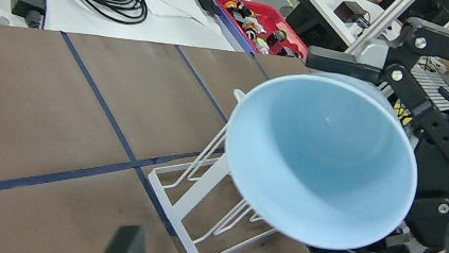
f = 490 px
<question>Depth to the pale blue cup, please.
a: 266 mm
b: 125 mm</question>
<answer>a</answer>
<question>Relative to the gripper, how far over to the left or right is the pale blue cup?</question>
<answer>18 mm right.</answer>
